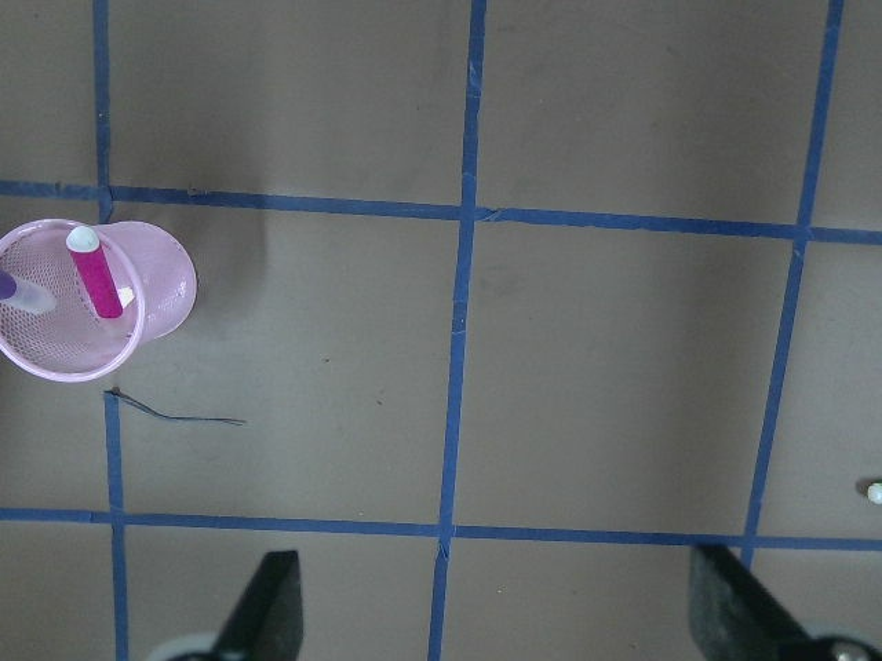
Please estimate the fingertips' distance from the pink pen.
Answer: 27.8 cm
